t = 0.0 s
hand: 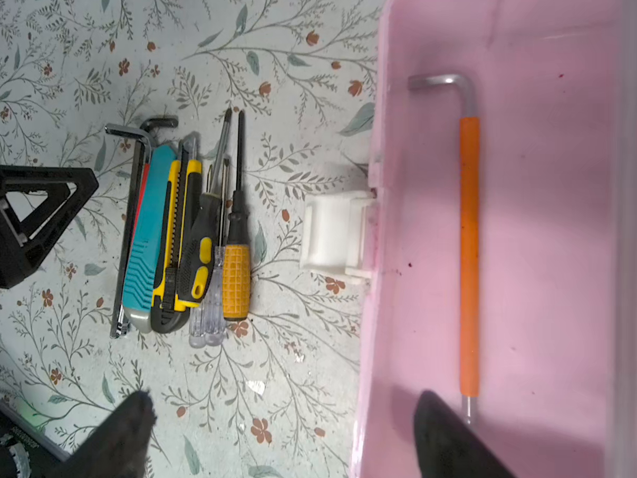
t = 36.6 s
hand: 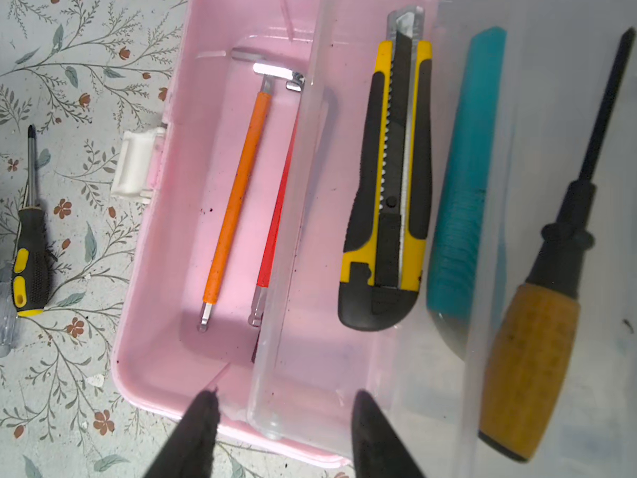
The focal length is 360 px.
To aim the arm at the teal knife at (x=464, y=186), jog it 89 mm right and 20 mm up.
